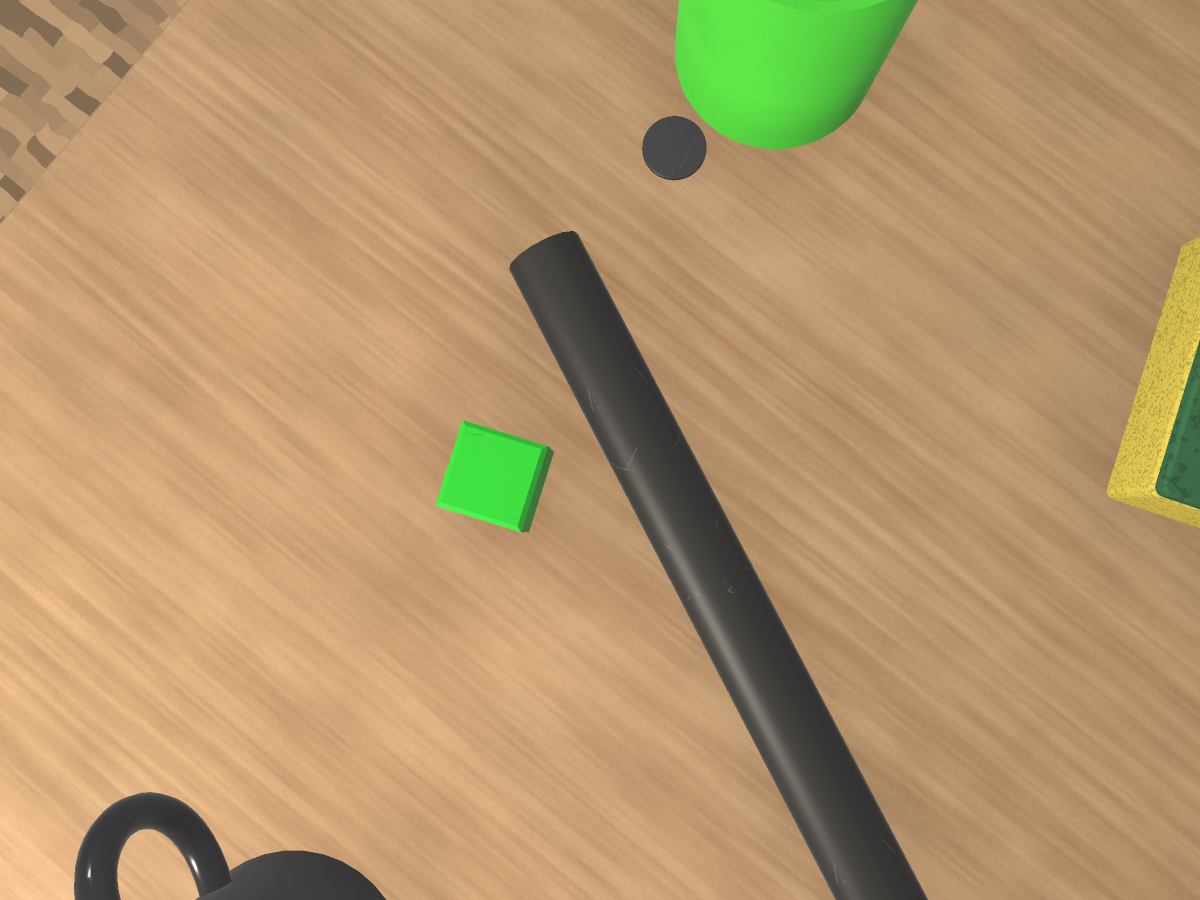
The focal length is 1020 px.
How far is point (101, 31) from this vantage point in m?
1.021

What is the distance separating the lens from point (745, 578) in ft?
1.010

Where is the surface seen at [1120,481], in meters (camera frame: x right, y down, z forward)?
(0.164, 0.010, 0.319)

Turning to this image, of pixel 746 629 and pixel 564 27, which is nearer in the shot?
pixel 746 629

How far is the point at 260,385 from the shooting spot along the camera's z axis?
34.0 centimetres

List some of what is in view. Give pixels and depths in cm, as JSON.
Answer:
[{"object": "coin", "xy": [674, 148], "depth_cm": 34.0}]

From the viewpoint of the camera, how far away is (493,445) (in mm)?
308

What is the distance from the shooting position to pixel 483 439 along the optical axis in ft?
1.012

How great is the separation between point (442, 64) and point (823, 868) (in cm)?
28.7

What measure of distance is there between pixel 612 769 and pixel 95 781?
16.9 centimetres

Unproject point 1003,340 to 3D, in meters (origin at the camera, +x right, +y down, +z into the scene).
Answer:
(0.132, -0.036, 0.334)

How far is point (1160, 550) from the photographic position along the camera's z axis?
1.073 ft

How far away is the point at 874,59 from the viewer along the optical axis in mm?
291

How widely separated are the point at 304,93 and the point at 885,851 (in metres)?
0.307

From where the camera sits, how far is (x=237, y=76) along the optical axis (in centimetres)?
34.8

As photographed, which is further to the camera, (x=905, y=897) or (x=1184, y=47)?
(x=1184, y=47)

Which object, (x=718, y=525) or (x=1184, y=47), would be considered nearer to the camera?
(x=718, y=525)

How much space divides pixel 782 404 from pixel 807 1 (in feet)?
0.418
